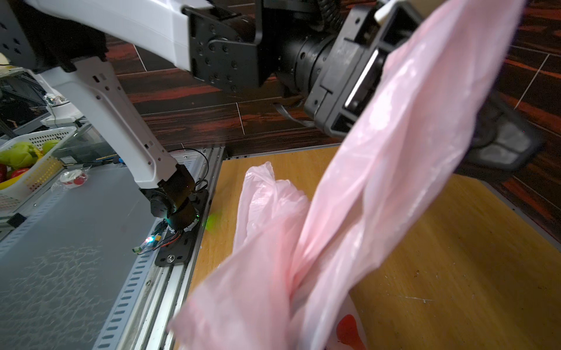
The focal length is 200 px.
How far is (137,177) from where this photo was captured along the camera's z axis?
350 millimetres

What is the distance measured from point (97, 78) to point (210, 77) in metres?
0.210

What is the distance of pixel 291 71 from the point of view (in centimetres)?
17.8

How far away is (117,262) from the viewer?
421 millimetres

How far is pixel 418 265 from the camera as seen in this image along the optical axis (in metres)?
0.369

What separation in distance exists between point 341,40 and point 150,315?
1.557 feet

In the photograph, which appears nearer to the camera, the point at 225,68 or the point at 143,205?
the point at 225,68

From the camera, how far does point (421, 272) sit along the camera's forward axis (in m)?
0.359

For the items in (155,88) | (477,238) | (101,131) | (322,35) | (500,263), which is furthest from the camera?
(155,88)

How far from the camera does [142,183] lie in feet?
1.169

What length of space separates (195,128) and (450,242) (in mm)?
754

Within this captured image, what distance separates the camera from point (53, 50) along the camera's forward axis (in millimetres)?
236

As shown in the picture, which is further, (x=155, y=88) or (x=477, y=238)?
(x=155, y=88)

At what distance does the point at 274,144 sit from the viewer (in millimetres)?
737

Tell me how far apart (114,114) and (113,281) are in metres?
0.318

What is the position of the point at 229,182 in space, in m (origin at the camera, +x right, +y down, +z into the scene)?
(-0.171, 0.029, 0.584)

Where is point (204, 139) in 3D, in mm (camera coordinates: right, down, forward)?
(-294, -110, 703)

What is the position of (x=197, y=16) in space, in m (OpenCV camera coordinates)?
(-0.076, -0.125, 0.168)

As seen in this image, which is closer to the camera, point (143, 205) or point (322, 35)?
point (322, 35)

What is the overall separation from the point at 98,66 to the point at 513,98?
78.8 cm

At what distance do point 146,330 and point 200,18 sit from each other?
44.0 cm

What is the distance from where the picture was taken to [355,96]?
4.25 inches

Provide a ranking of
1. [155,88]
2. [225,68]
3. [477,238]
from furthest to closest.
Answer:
[155,88], [477,238], [225,68]
